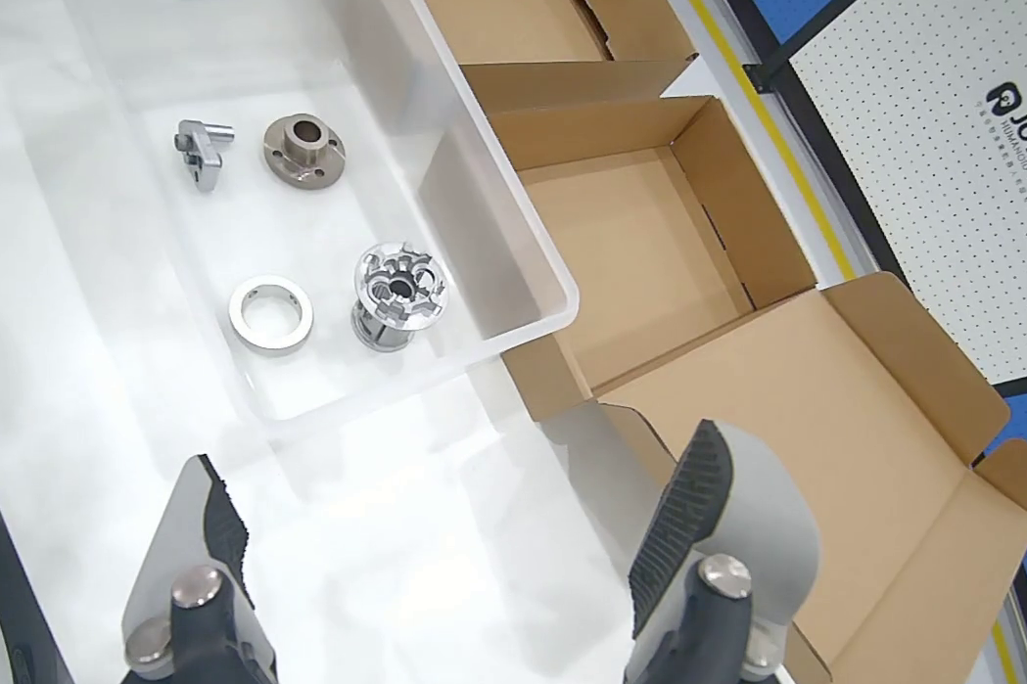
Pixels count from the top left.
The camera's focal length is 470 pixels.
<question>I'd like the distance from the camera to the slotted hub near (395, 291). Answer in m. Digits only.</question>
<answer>0.279</answer>
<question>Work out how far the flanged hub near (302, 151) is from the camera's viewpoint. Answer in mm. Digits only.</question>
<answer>311</answer>
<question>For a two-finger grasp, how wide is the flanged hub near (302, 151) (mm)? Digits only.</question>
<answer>58</answer>
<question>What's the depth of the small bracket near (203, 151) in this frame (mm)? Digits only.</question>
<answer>287</answer>
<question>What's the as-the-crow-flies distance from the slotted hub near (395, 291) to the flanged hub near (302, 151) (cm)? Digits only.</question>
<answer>13.0</answer>
